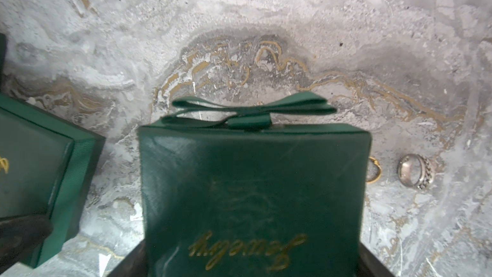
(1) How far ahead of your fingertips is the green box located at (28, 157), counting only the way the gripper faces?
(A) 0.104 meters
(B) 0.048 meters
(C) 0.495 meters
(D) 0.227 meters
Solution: (B) 0.048 meters
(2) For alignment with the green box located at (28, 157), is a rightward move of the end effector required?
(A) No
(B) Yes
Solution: (A) No
